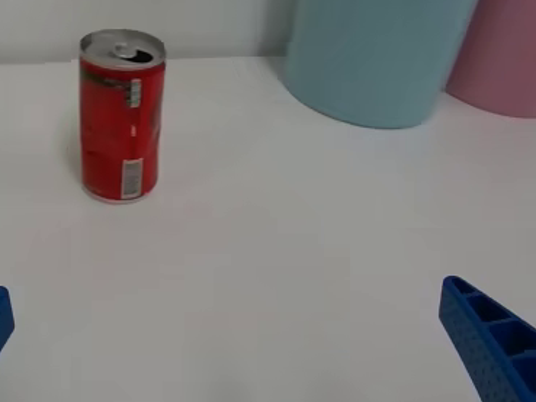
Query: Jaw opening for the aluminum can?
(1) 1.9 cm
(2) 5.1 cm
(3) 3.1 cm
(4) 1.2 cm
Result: (2) 5.1 cm
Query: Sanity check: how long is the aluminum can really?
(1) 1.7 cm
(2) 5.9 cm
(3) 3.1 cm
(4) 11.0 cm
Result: (4) 11.0 cm
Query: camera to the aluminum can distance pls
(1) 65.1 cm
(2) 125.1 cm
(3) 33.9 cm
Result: (3) 33.9 cm
